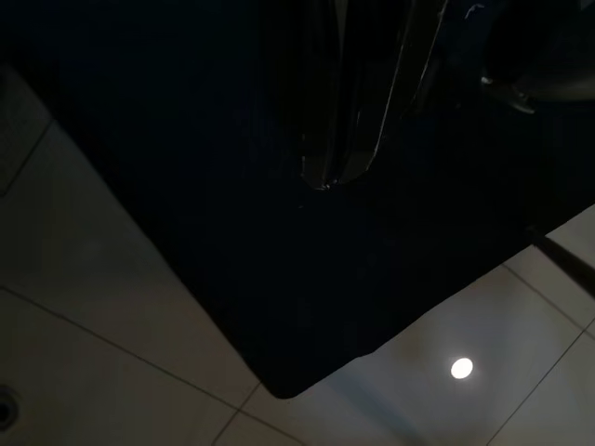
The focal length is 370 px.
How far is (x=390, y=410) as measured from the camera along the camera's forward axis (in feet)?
2.908

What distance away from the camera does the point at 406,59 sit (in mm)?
68

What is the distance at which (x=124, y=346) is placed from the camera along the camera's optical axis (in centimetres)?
77.2

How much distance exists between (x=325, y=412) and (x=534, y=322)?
1.820ft

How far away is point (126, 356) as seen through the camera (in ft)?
2.552

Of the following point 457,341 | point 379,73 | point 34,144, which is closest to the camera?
point 379,73

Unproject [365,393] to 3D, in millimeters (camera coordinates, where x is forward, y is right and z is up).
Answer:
(871, 162, -391)

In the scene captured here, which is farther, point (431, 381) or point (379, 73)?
point (431, 381)

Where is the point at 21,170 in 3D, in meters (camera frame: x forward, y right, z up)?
(0.666, -0.501, 0.105)

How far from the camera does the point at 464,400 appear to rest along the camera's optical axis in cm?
91.6

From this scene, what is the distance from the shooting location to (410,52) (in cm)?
6.7

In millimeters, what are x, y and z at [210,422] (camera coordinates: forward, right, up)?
(822, -194, -435)

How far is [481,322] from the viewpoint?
88.2cm

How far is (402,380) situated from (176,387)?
52.0 centimetres

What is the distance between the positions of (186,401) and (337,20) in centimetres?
89.0

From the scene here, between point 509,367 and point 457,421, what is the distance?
0.614ft

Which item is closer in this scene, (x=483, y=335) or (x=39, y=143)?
(x=39, y=143)

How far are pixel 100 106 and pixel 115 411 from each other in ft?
2.101

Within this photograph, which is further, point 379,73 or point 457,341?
point 457,341

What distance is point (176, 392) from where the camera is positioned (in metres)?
0.801

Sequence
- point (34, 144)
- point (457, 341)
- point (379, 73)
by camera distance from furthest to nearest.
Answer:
1. point (457, 341)
2. point (34, 144)
3. point (379, 73)

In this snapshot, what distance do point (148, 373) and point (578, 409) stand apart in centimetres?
109.0

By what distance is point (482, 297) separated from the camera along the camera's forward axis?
867mm
